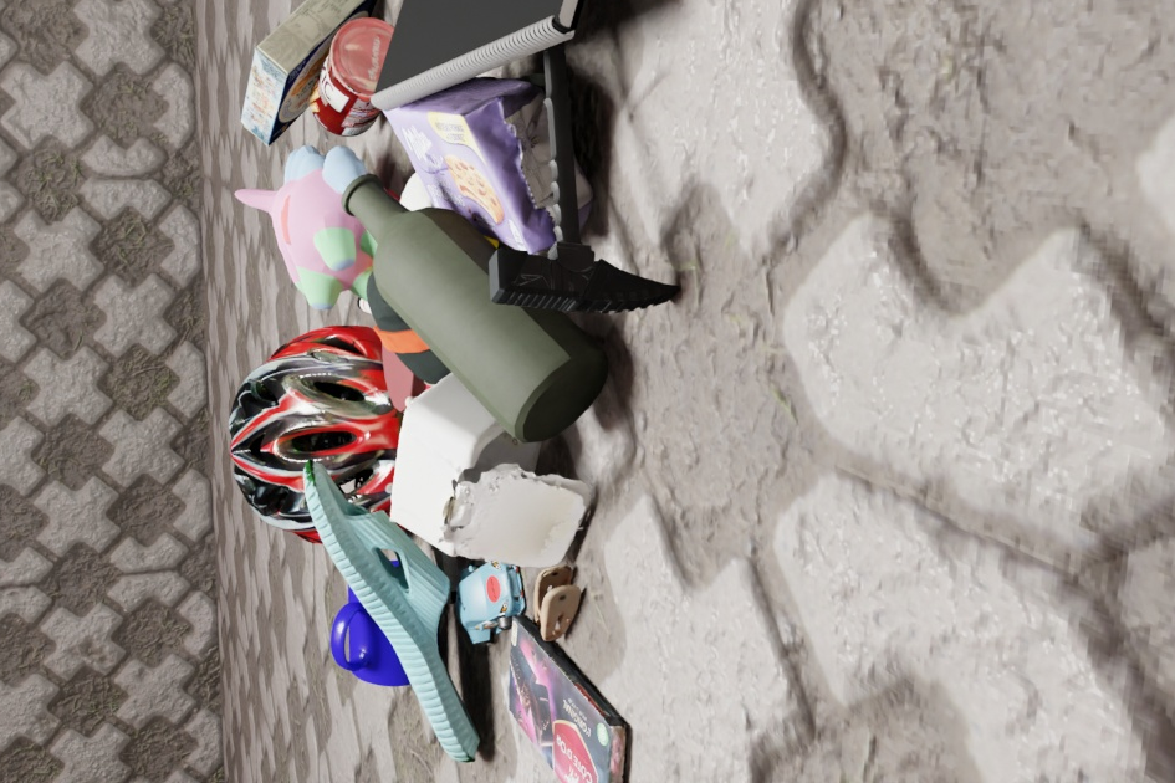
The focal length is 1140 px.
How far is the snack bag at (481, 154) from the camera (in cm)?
71.5
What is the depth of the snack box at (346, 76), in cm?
103.7
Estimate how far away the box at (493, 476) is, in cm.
71.5
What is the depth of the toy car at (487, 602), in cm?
84.9
